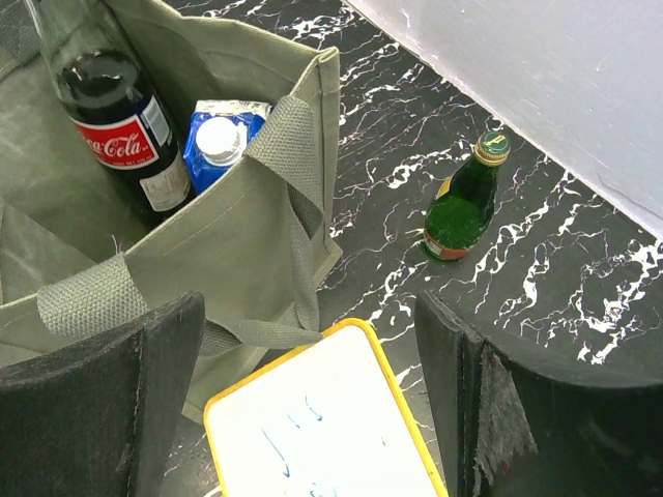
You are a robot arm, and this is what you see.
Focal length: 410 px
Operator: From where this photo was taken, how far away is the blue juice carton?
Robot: About 28.3 cm.
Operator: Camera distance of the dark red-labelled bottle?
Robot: About 26.0 cm.
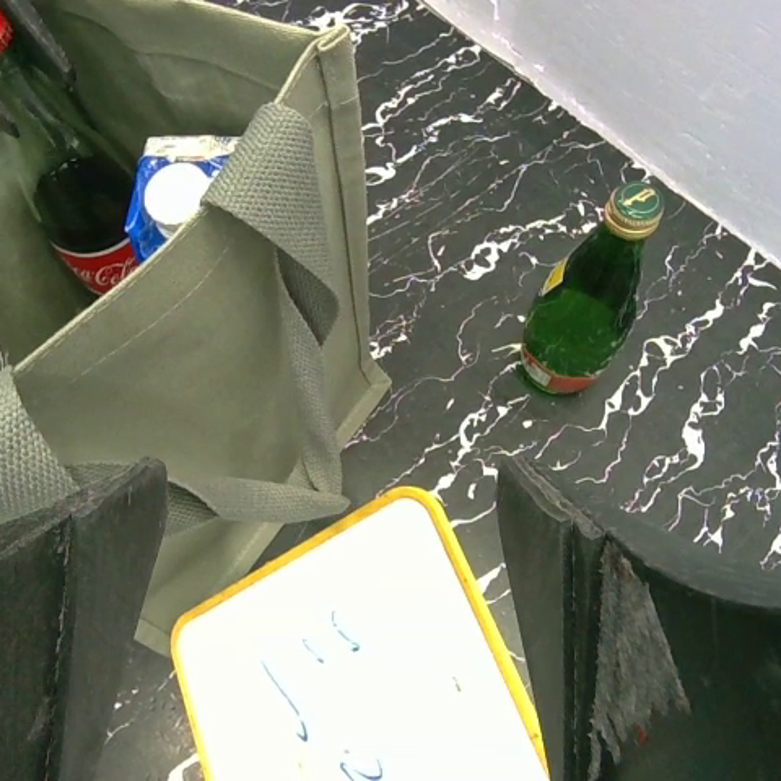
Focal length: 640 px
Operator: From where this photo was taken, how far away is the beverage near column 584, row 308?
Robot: About 39.1 cm.
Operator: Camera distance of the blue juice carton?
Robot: About 27.5 cm.
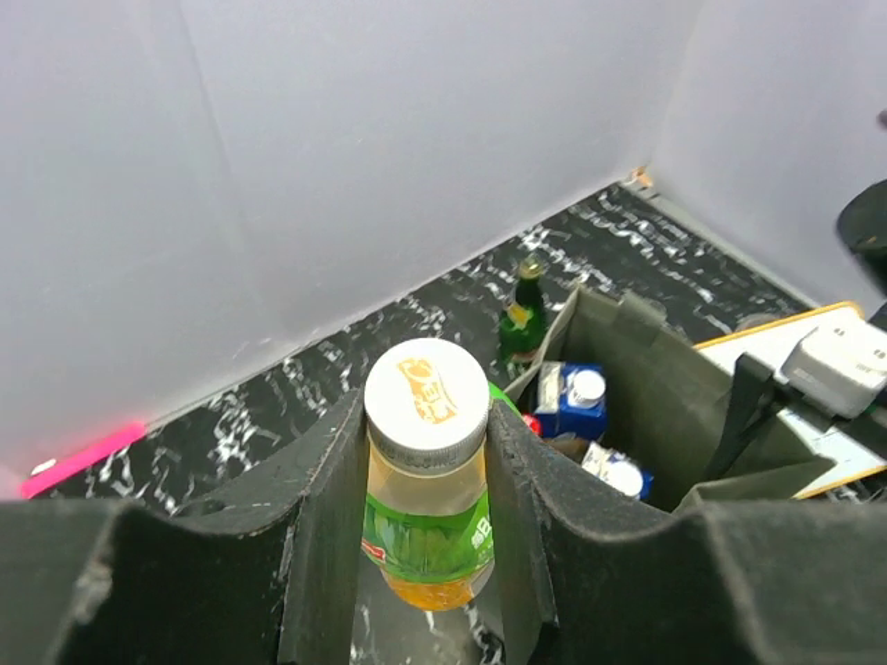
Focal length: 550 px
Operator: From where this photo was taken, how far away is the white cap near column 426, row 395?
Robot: About 12.8 cm.
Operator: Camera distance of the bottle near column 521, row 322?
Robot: About 73.2 cm.
